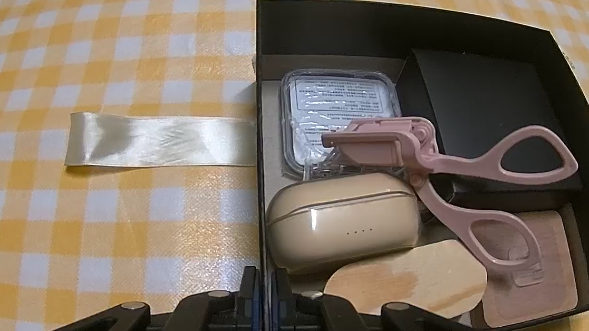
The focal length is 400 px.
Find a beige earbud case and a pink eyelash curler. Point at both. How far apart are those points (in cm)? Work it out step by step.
Beige earbud case: at (344, 222), depth ≈ 16.9 cm
Pink eyelash curler: at (452, 163), depth ≈ 17.2 cm
Gap across the image ≈ 6.0 cm
Depth gap = 17.2 - 16.9 = 0.3 cm
Total distance = √(gap across the image² + depth gap²) = √(6.0² + 0.3²) = 6.0 cm
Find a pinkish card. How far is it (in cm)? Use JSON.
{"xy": [536, 275], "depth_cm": 18.2}
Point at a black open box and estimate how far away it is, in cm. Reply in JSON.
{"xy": [373, 21], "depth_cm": 20.6}
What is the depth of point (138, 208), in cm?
21.0
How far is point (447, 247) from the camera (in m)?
0.179
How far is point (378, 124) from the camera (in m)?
0.180
